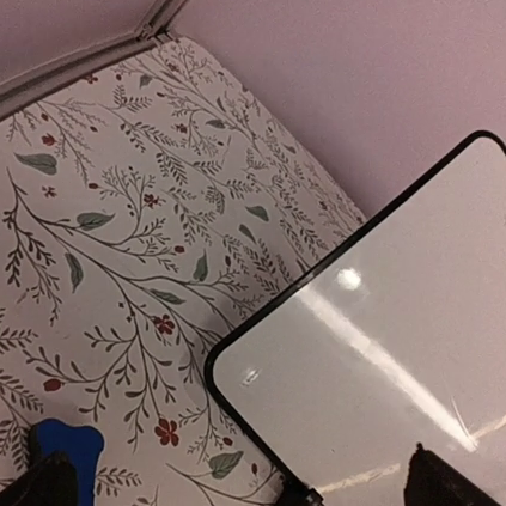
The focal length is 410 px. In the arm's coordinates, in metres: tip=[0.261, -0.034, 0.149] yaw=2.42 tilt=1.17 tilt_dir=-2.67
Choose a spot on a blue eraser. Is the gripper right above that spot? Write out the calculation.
Blue eraser: at (83, 443)
Where the gripper would land: (64, 480)
Error right in the picture ≈ 0.003 m
Error up in the picture ≈ 0.021 m
Picture right, in the arm's axes = (cos(yaw), sin(yaw)) = (cos(2.42), sin(2.42)) = (-0.751, 0.661)
Picture up, in the arm's axes = (-sin(yaw), cos(yaw)) = (-0.661, -0.751)
Move = error right · picture right + error up · picture up = 0.003 · (-0.751, 0.661) + 0.021 · (-0.661, -0.751) = (-0.016, -0.014) m
Goal = tip + move = (0.261, -0.034) + (-0.016, -0.014) = (0.245, -0.048) m
Length of the move = √((-0.016)² + (-0.014)²) = 0.021 m
Lined up (within 0.02 m)? 0.021 ≥ 0.02, so no
